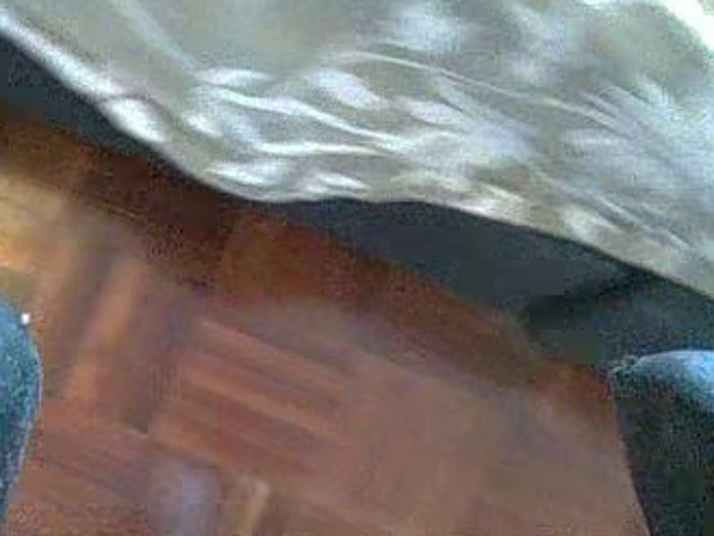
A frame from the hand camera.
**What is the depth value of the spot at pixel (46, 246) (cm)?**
Depth: 69.0 cm.

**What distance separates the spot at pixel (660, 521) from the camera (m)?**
Around 0.094 m.

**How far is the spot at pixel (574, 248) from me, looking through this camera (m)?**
0.558 m from the camera.

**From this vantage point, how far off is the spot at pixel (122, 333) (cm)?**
The depth is 69.3 cm.

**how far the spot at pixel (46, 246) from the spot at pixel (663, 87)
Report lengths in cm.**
It's about 49.4 cm.

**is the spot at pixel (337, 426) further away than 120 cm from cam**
no

